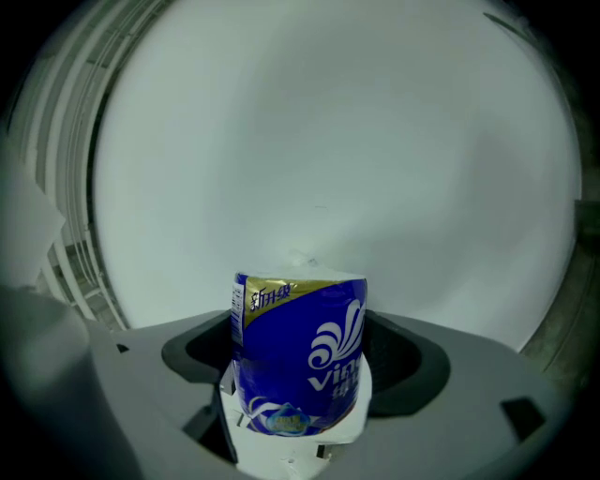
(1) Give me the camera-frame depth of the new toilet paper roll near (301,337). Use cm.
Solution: 6.8 centimetres
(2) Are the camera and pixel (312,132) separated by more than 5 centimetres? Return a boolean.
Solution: true
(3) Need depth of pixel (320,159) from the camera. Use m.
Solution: 0.121 metres
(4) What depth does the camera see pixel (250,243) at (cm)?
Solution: 16.0 centimetres
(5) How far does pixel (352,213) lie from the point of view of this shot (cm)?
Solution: 12.9 centimetres
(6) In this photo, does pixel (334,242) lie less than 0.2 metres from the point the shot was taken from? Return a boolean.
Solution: true
